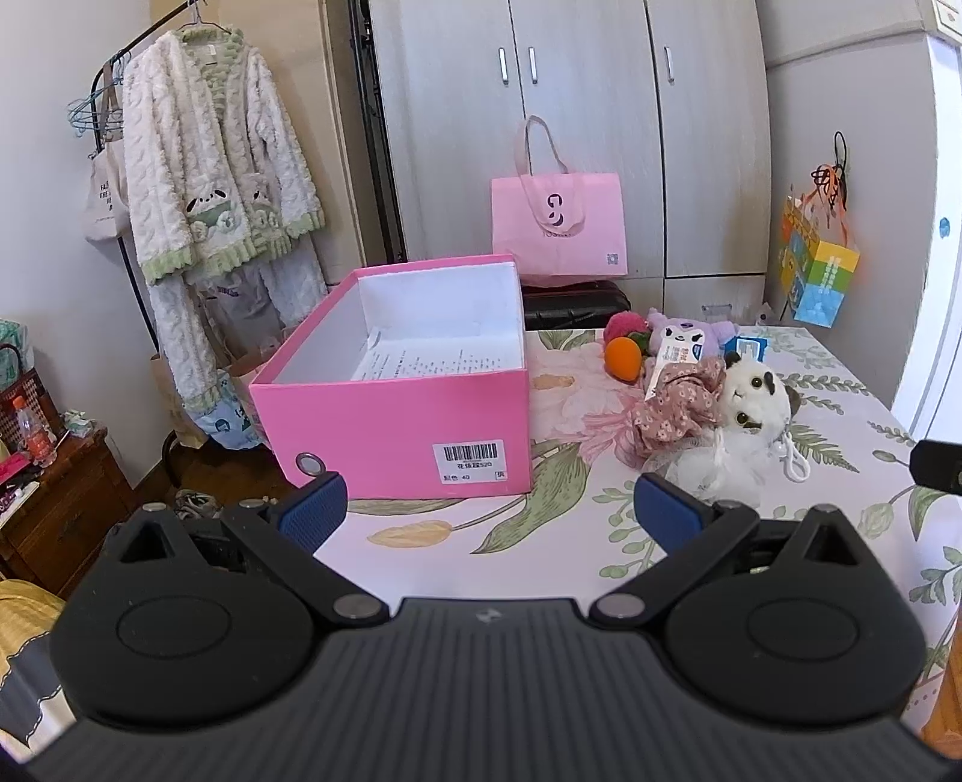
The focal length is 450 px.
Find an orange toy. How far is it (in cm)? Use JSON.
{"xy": [623, 354], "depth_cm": 44.8}
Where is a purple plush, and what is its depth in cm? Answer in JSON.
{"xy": [713, 335], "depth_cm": 41.8}
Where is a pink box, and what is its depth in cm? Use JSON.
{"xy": [402, 381], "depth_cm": 28.1}
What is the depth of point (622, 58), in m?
0.87
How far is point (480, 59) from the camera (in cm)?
90.0
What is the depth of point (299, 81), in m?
1.00
